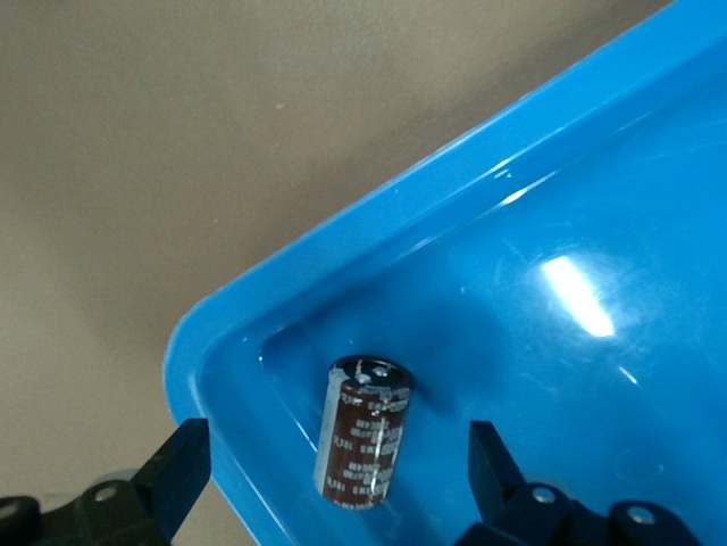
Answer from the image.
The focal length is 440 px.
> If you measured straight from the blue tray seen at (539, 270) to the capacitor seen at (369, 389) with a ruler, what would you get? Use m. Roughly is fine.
approximately 0.07 meters
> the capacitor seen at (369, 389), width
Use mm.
approximately 26 millimeters
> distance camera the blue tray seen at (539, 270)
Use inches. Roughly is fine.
approximately 6 inches
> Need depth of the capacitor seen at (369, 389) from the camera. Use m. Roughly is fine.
approximately 0.14 meters
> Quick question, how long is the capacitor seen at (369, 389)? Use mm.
approximately 51 millimeters
